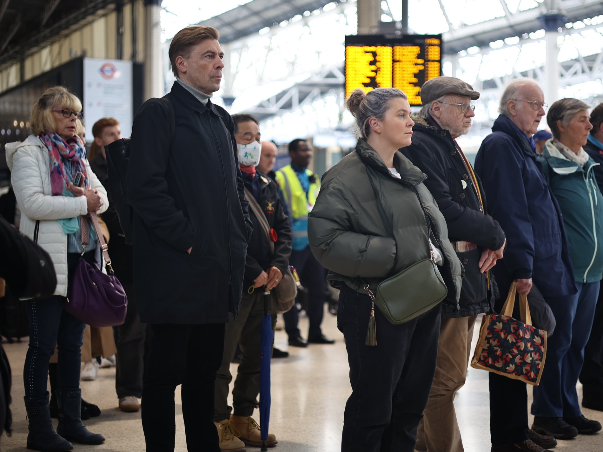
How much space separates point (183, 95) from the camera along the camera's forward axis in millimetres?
2963

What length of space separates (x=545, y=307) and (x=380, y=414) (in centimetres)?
129

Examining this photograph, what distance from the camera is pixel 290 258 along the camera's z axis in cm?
733

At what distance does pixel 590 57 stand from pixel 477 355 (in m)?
23.7

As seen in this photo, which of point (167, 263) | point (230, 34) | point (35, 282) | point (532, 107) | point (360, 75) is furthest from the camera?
point (230, 34)

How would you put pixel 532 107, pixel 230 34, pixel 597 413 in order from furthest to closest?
1. pixel 230 34
2. pixel 597 413
3. pixel 532 107

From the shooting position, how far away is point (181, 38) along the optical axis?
2.96m

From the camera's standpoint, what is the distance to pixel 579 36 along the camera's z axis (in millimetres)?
22038

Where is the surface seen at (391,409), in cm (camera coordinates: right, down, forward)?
(32, 65, 263)

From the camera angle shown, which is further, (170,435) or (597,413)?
(597,413)

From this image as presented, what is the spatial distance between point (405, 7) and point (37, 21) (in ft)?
43.1

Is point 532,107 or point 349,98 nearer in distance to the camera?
point 349,98

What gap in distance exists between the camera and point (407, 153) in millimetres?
3154

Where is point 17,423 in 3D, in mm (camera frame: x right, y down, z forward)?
(-1586, 1105, 4254)

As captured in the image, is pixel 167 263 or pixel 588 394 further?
pixel 588 394

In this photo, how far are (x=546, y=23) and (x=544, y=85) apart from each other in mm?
2034

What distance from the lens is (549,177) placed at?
4069mm

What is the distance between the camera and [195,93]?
297 centimetres

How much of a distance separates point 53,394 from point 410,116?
8.68 ft

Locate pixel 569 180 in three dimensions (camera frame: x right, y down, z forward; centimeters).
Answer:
(146, -25, 402)

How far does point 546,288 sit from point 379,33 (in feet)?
14.9

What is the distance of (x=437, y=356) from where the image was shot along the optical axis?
3051mm

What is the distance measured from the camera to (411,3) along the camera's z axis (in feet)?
62.7
